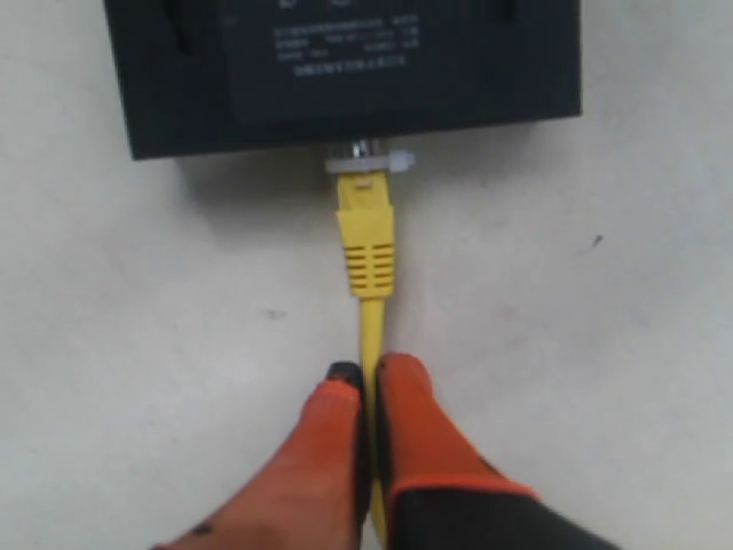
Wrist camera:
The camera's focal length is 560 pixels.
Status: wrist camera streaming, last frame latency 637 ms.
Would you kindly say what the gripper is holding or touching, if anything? A yellow cable
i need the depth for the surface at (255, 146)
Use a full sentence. The surface at (255, 146) is at a depth of 0.105 m.
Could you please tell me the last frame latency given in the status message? 637 ms
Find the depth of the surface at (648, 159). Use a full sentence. In this image, the depth of the surface at (648, 159) is roughly 0.137 m.
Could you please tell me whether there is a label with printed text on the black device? Yes, the black device has a label with small printed text on it.
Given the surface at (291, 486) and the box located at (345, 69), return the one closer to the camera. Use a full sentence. In the depth comparison of the surface at (291, 486) and the box located at (345, 69), the closer one is the surface at (291, 486).
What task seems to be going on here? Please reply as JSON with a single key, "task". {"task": "plugging in or unplugging a network cable at a black device"}
